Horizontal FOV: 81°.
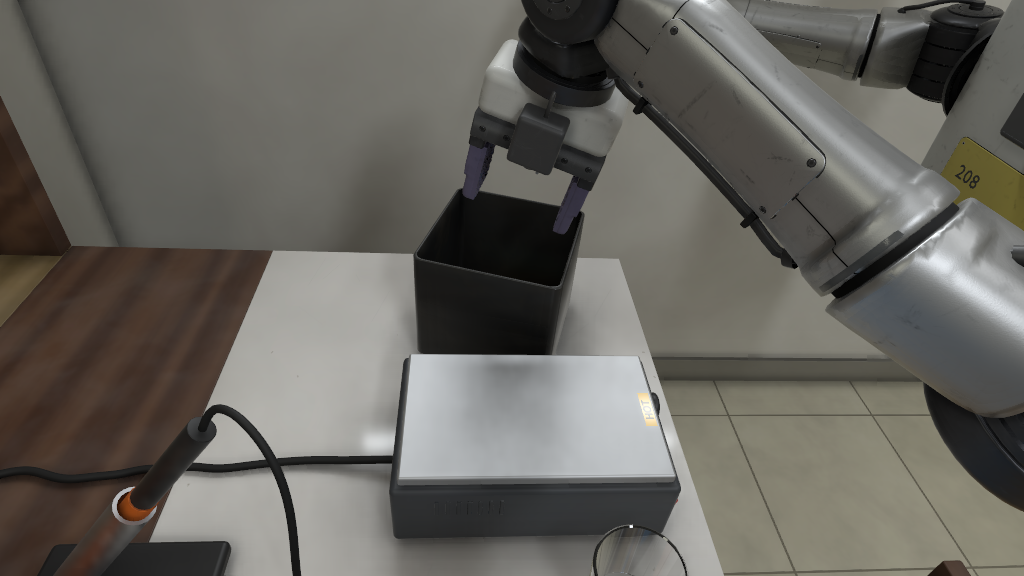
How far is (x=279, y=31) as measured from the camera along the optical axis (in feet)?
3.33

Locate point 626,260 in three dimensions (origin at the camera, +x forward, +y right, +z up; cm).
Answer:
(136.8, 26.1, 6.3)

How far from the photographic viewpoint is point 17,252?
61.9 cm

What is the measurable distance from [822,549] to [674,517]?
1.06m

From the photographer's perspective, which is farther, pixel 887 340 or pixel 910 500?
pixel 910 500

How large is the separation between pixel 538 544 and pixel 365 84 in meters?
0.90

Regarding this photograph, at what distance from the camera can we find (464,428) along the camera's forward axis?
0.41m

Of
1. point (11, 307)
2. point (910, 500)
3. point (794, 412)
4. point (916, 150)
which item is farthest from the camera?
point (794, 412)

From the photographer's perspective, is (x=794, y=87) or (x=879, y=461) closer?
(x=794, y=87)

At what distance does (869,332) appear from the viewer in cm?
28.0

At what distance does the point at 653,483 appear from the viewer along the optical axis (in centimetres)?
39.3

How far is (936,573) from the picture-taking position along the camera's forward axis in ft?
1.72

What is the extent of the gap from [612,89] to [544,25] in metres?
0.07

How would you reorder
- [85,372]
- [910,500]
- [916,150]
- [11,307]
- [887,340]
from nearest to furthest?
[887,340] → [85,372] → [11,307] → [916,150] → [910,500]

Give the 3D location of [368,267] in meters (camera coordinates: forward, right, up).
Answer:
(0.649, -0.155, 0.022)

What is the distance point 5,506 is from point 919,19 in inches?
41.63

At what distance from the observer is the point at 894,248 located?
26.3 centimetres

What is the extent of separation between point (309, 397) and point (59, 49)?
92.4 centimetres

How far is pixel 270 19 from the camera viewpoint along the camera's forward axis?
1002 millimetres

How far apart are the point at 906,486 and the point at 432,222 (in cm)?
126.0

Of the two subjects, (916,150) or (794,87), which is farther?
(916,150)

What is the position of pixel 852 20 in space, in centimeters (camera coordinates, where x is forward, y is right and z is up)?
(79.7, 45.2, 35.5)

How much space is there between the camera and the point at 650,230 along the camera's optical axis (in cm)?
132.0
